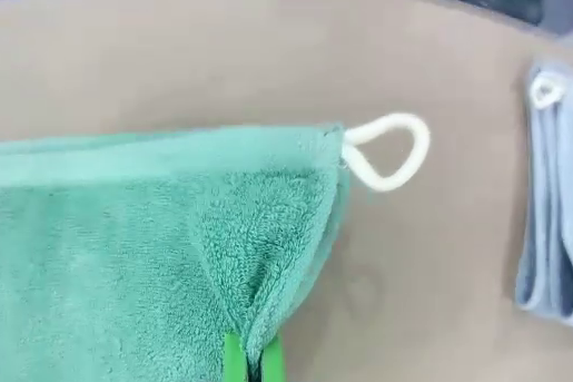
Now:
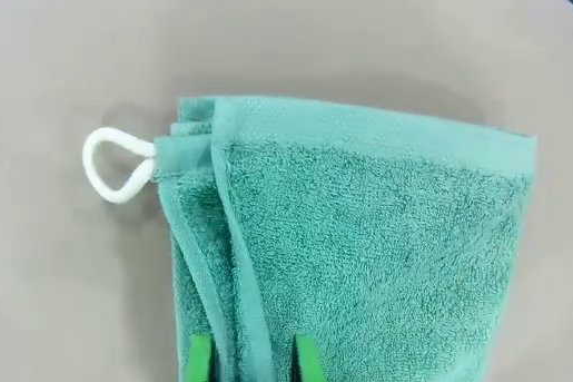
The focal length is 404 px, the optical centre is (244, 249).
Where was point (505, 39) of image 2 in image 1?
[48, 65]
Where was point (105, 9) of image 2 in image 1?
out of view
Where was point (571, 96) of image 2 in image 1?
[141, 82]
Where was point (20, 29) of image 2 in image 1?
out of view
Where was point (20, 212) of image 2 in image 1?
out of view
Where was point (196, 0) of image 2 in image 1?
out of view
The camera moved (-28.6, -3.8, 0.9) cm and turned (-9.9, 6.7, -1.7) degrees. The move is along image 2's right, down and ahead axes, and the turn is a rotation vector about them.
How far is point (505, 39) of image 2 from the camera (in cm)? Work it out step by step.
In image 1: (48, 65)
Lens distortion: too large to triangulate
Depth by eye ≈ 16.7 cm
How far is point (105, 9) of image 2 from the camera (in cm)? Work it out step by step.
In image 1: out of view, so can't triangulate
Depth by eye ≈ 14.7 cm
